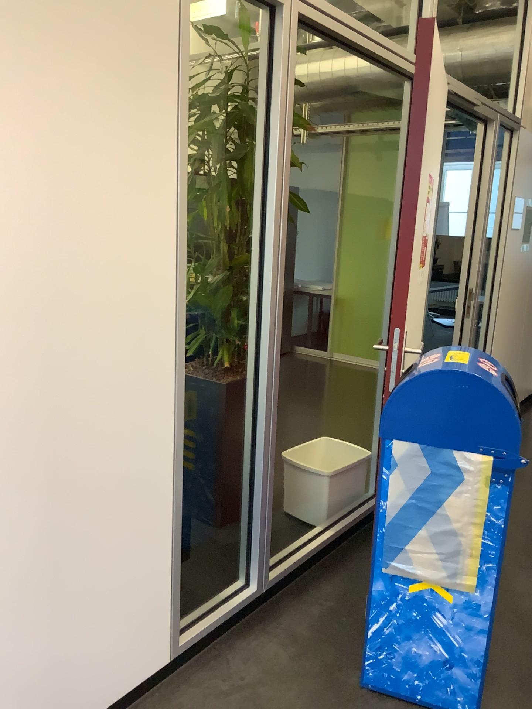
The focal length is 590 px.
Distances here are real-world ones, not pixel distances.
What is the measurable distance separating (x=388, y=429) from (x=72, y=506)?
890 millimetres

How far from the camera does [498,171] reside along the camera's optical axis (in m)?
3.88

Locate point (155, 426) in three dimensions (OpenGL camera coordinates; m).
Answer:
(-0.31, -0.23, -1.67)

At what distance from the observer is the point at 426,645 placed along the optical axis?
179 centimetres

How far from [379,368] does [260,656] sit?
1386mm

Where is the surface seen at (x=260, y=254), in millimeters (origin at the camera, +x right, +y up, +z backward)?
(-15, 309, -1984)

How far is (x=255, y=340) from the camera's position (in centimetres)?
208

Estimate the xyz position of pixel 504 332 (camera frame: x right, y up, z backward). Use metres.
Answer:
(1.64, 0.10, -4.04)

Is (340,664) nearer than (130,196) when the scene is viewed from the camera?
No

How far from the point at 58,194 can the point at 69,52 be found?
30cm

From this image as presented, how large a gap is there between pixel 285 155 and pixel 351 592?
5.61 ft

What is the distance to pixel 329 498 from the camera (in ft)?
9.56

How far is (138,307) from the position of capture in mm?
1557

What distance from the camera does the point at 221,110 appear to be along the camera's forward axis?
8.43ft

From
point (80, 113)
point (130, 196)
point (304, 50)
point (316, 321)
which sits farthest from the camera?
point (316, 321)

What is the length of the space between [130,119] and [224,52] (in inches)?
49.9

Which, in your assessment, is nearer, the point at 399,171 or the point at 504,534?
the point at 399,171

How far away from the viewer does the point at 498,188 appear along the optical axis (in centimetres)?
391

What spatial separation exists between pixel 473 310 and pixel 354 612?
2492mm

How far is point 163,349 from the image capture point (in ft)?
5.40

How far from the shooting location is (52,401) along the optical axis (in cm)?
138

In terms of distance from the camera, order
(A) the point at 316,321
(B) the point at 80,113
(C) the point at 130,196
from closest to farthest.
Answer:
(B) the point at 80,113 → (C) the point at 130,196 → (A) the point at 316,321

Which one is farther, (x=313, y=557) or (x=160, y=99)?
(x=313, y=557)
